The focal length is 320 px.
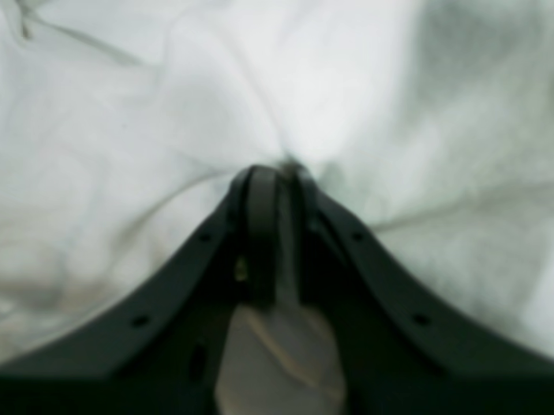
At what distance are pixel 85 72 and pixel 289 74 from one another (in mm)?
86

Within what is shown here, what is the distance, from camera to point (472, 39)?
0.327ft

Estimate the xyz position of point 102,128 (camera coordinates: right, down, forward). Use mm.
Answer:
(-71, -32, 129)

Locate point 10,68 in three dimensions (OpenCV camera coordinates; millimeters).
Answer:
(-117, -61, 139)

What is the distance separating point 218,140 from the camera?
0.117 m

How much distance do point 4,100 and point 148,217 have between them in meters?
0.089

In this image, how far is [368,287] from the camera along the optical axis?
6.6 centimetres

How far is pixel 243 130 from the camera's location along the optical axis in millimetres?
117

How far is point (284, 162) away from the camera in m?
0.115

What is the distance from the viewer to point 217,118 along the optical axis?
117mm

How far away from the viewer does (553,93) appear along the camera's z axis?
3.70 inches

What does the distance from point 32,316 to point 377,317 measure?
0.510ft

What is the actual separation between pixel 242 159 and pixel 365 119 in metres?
0.046

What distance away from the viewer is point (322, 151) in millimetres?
114

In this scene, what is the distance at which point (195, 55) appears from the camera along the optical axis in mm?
121

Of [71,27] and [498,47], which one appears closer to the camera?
[498,47]

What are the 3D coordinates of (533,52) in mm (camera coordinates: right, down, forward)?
(79, -48, 95)

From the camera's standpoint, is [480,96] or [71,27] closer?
[480,96]

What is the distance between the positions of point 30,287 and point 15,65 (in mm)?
98

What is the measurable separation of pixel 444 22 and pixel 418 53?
1.2 centimetres
